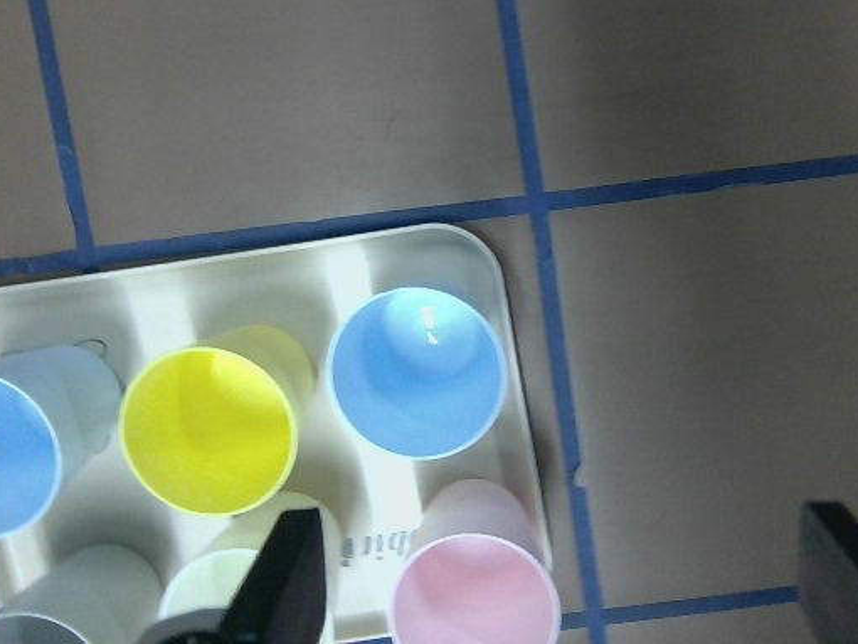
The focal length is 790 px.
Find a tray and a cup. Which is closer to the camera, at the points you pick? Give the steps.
Tray: at (133, 315), depth ≈ 42.1 cm
Cup: at (10, 454), depth ≈ 38.3 cm
Comparison: 38.3 < 42.1
Closer: cup
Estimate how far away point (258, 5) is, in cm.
40.2
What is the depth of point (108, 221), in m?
0.421
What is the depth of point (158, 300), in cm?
42.0
